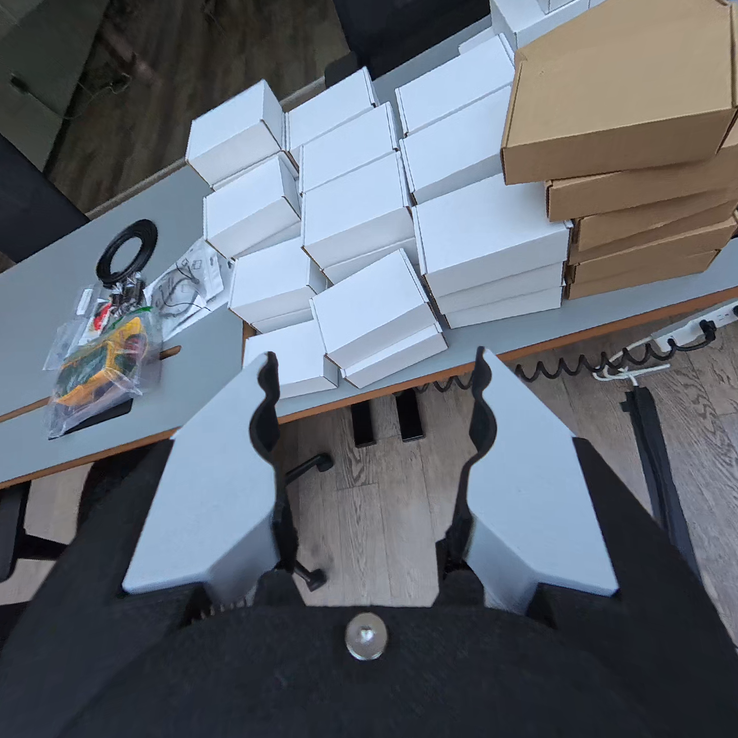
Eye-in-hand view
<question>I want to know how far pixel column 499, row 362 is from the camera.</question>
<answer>approx. 118 millimetres</answer>
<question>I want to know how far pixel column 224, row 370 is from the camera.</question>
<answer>approx. 665 millimetres</answer>
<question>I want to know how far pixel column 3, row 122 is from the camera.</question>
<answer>approx. 3583 millimetres</answer>
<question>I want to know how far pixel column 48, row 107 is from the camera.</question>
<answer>approx. 4029 millimetres</answer>
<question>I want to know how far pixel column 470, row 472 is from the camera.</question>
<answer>approx. 79 millimetres</answer>
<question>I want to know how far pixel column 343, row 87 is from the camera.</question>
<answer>approx. 617 millimetres</answer>
